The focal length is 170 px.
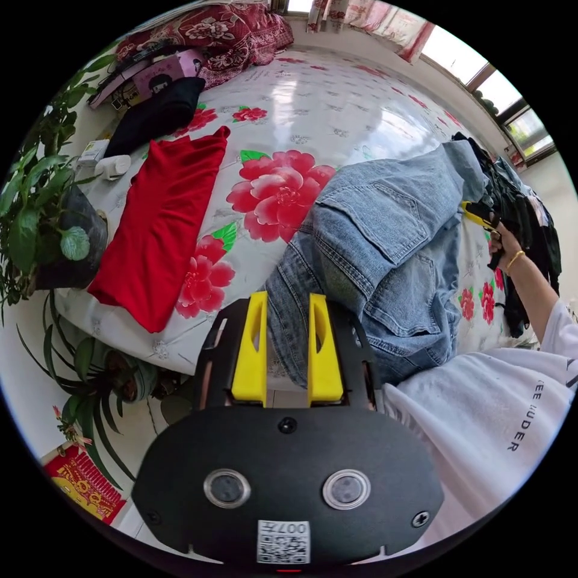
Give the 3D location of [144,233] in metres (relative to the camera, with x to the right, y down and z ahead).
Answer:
(-0.218, -0.089, 0.188)

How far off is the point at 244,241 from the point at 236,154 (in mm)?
173

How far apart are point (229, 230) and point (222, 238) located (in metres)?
0.014

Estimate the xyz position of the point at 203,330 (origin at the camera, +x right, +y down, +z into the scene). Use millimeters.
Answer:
(-116, 50, 205)

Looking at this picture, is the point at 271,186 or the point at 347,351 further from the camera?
the point at 271,186

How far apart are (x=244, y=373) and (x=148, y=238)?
250 millimetres

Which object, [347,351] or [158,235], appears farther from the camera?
[158,235]

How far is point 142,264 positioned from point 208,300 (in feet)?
0.374

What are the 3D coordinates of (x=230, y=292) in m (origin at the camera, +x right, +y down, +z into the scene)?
(-0.078, -0.001, 0.215)

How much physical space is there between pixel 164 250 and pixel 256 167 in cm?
19.2

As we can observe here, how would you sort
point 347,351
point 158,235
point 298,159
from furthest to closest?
point 298,159
point 158,235
point 347,351

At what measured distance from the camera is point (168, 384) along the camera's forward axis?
71.6 cm

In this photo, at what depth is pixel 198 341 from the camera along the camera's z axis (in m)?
0.204

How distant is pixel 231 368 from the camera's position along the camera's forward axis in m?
0.069

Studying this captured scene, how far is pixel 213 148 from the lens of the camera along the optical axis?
0.195 m

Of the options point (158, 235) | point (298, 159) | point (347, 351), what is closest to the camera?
point (347, 351)

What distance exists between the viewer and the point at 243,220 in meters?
0.224

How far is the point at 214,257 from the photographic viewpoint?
8.57 inches

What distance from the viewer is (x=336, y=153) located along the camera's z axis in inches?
9.73

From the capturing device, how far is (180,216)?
0.199 metres

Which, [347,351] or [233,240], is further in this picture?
[233,240]

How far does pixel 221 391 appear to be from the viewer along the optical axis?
5.9 centimetres

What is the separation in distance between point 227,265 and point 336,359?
191 mm
